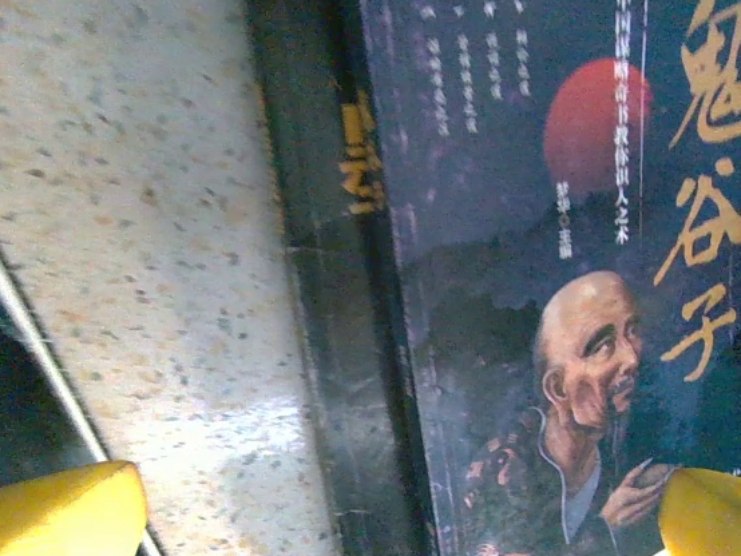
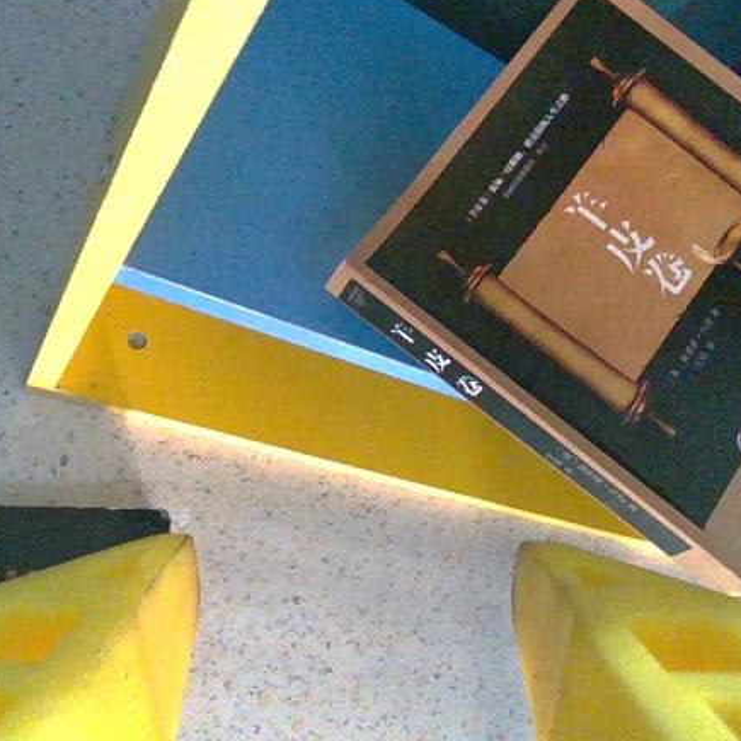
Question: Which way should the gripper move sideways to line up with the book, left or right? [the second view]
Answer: right

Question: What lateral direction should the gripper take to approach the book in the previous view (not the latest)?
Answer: right

